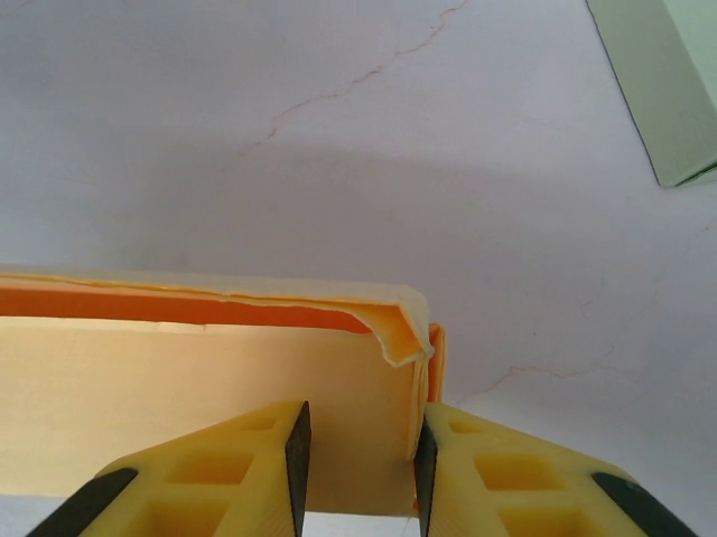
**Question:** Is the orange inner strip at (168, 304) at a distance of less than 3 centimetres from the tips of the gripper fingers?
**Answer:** No.

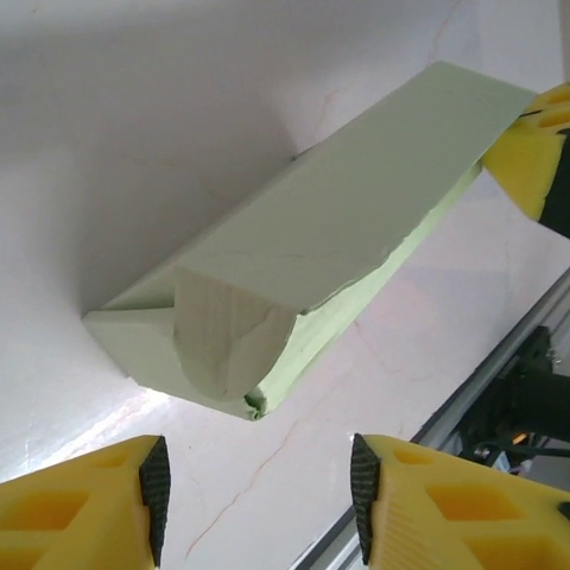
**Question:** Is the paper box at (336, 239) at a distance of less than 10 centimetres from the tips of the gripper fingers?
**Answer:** Yes.

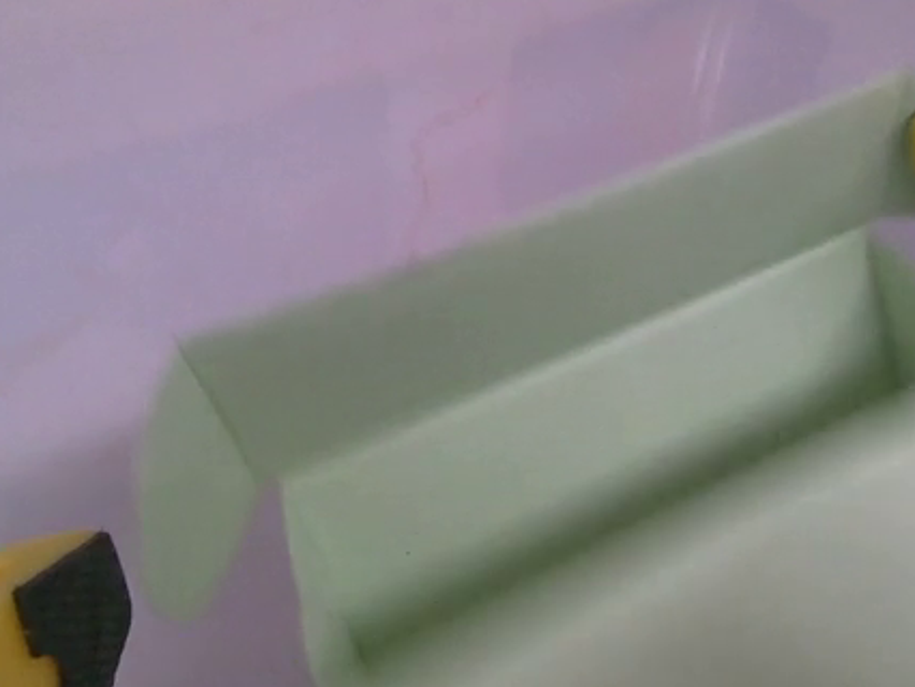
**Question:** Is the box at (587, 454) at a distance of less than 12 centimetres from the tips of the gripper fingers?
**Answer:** Yes.

